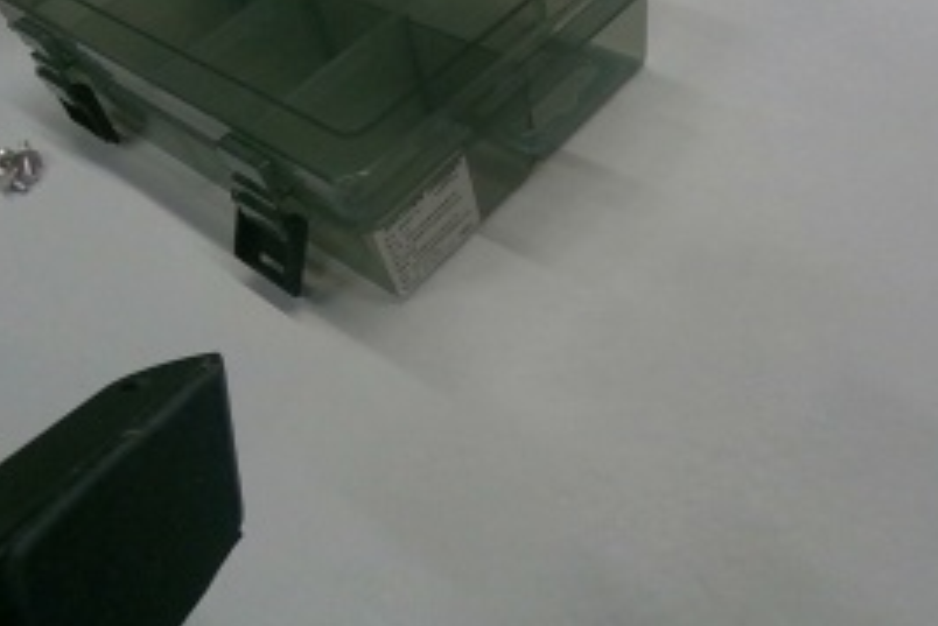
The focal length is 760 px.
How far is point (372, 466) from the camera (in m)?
0.193
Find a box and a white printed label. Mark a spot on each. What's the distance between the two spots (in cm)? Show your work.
Box: pixel (358, 68), depth ~ 21.3 cm
White printed label: pixel (418, 239), depth ~ 21.0 cm
Gap in the image plane ~ 5.2 cm
Depth gap = 21.3 - 21.0 = 0.3 cm
Total distance = sqrt(gap in the image plane**2 + depth gap**2) = sqrt(5.2**2 + 0.3**2) = 5.2 cm
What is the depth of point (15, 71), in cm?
31.7
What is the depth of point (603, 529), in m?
0.177
